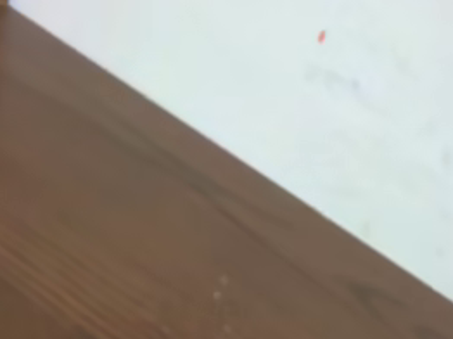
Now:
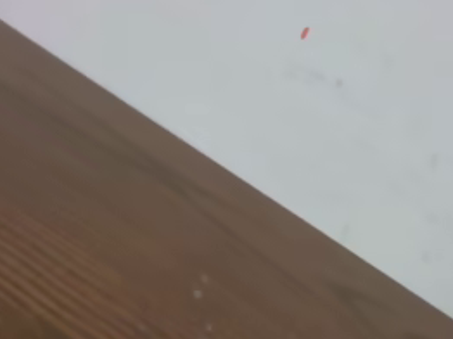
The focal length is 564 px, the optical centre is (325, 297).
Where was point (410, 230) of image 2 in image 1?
[423, 225]
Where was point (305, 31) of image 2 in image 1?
[323, 34]
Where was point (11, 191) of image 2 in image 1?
[49, 202]
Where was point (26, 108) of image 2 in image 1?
[61, 115]
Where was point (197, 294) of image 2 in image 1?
[217, 296]
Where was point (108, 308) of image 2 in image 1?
[136, 313]
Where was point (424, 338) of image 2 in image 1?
[432, 330]
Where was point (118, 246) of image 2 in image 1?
[145, 252]
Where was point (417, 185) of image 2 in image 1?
[430, 183]
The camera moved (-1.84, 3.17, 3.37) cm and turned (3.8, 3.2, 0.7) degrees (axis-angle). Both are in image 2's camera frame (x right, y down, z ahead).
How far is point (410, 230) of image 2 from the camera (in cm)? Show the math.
Same point in image 1: (423, 225)
Lens distortion: small
Without the rotation = (423, 225) rotated by (-3.8, -3.2, -0.7) degrees = (390, 262)
Disparity in y = 262 - 230 = 32 px
Pixels from centre = 262 - 297 = -35 px
Depth = (focal length * move down - pixels from centre * move ahead) / disparity = (564 * 3.17 - (-35) * 3.37) / 32 = (1787.88 - (-117.95)) / 32 = 1905.83 / 32 = 59.6 cm
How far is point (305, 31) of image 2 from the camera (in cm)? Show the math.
Same point in image 1: (323, 34)
Lens distortion: small
Without the rotation = (323, 34) rotated by (-3.8, -3.2, -0.7) degrees = (289, 78)
Disparity in y = 78 - 31 = 47 px
Pixels from centre = 78 - 297 = -219 px
Depth = (focal length * move down - pixels from centre * move ahead) / disparity = (564 * 3.17 - (-219) * 3.37) / 47 = (1787.88 - (-738.03)) / 47 = 2525.91 / 47 = 53.7 cm
